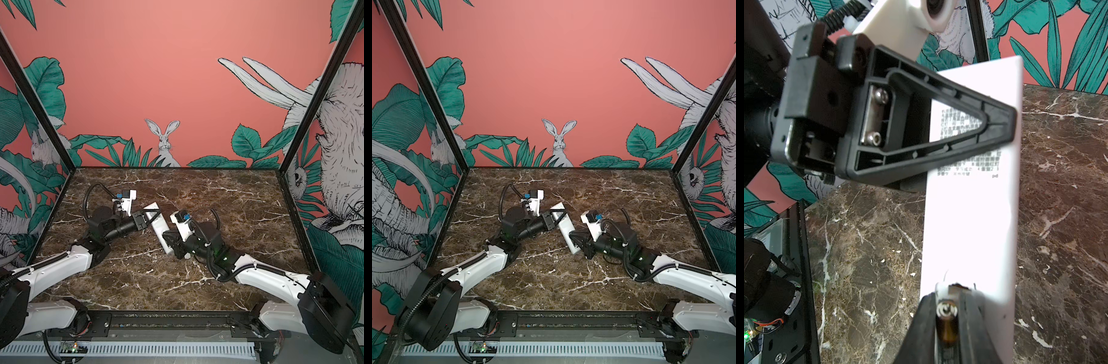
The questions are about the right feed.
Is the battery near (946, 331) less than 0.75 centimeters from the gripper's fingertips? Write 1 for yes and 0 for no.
0
